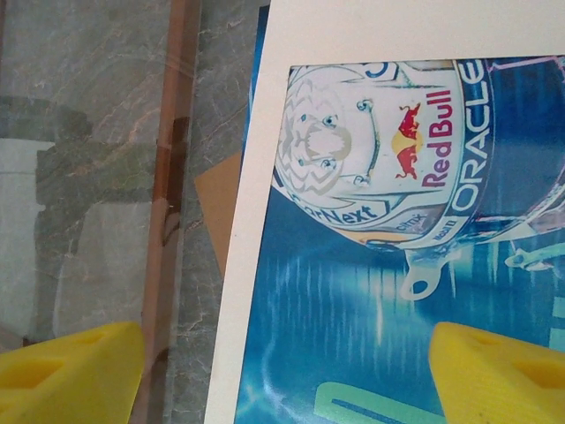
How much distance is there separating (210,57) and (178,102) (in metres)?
0.041

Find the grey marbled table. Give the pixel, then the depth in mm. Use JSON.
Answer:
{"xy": [79, 62], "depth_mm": 338}

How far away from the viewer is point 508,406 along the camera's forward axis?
63mm

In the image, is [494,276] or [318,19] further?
[318,19]

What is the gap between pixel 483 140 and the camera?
0.171 meters

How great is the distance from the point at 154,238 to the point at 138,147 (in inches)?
3.34

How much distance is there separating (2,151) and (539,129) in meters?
0.515

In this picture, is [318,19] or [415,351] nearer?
[415,351]

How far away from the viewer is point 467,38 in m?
0.177

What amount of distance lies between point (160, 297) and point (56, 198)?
0.593ft

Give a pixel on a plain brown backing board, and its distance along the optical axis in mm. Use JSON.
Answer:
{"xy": [216, 208], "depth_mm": 249}

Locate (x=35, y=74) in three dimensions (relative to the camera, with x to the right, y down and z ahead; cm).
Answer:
(-27.5, -14.7, 37.5)

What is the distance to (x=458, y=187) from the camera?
0.175 metres

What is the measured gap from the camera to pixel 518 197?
0.534ft

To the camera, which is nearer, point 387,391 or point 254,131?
point 387,391

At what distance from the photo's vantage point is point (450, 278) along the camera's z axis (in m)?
0.175

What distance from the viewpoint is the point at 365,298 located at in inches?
7.68

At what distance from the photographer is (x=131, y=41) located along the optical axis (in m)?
0.301

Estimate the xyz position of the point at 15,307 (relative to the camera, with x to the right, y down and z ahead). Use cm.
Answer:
(-29.7, 10.8, 37.5)
